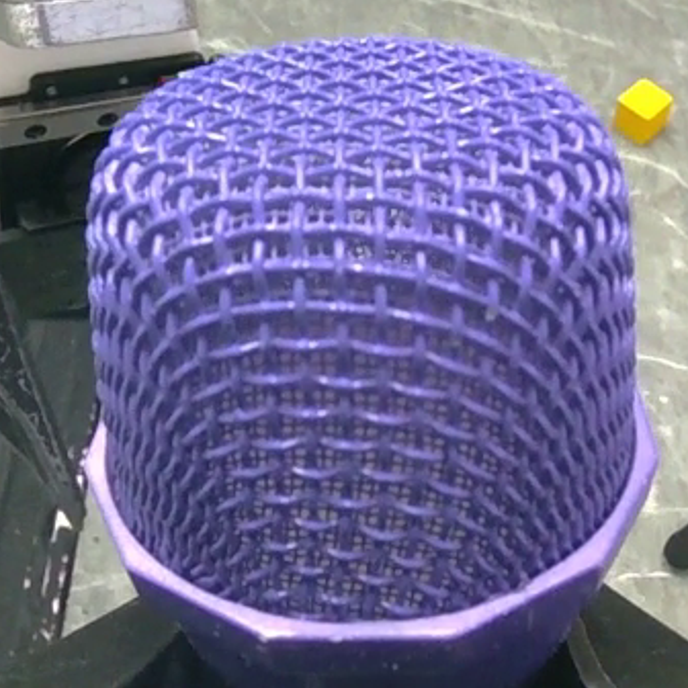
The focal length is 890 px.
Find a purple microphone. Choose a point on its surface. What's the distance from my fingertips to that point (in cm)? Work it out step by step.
Where the fingertips would meet: pixel (397, 529), depth ≈ 14.9 cm
Purple microphone: pixel (369, 463), depth ≈ 6.2 cm
Ahead = object depth - fingertip depth = 6.2 - 14.9 = -8.7 cm
Right of the fingertips ≈ 0.1 cm
Down from the fingertips ≈ -1.5 cm
Straight-line distance = sqrt(ahead^2 + right^2 + down^2) = sqrt((-8.7)^2 + 0.1^2 + (-1.5)^2) = 8.8 cm
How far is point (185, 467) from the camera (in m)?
0.065
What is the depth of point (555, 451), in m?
0.066
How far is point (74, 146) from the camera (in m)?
0.258
